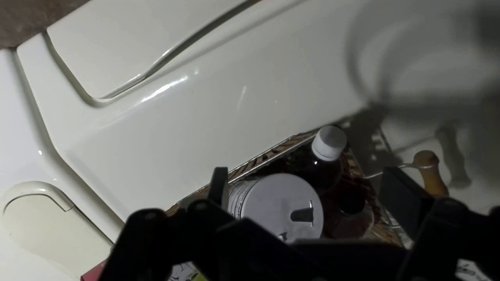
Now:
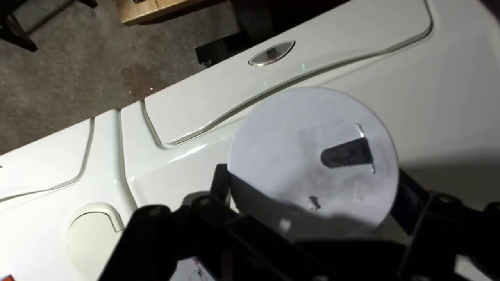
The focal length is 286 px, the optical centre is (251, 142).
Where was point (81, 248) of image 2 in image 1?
[28, 232]
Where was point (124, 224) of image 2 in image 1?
[72, 201]
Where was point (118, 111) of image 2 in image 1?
[12, 50]
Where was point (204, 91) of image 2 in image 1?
[132, 14]
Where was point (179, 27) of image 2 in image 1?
out of view
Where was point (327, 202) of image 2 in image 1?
out of view
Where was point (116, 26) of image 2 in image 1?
out of view
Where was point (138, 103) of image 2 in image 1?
[39, 37]
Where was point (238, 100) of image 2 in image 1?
[186, 27]
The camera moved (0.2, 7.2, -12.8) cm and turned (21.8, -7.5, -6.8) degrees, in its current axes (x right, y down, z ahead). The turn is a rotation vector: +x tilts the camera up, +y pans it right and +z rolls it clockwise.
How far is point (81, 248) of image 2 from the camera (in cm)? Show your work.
Match in image 1: (28, 232)
Lens distortion: small
Without the rotation = (28, 232) rotated by (-21.8, 7.5, 6.8) degrees = (32, 327)
Parallax in y = 327 - 248 = 79 px
Pixels from centre = 327 - 142 = 185 px
Depth = (focal length * move down - pixels from centre * move ahead) / parallax = (286 * 7.2 - 185 * (-12.8)) / 79 = (2059.2 - (-2368)) / 79 = 4427.2 / 79 = 56.0 cm
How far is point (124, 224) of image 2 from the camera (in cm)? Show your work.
Match in image 1: (72, 201)
Lens distortion: small
Without the rotation = (72, 201) rotated by (-21.8, 7.5, 6.8) degrees = (86, 297)
Parallax in y = 297 - 224 = 73 px
Pixels from centre = 297 - 142 = 155 px
Depth = (focal length * move down - pixels from centre * move ahead) / parallax = (286 * 7.2 - 155 * (-12.8)) / 73 = (2059.2 - (-1984)) / 73 = 4043.2 / 73 = 55.4 cm
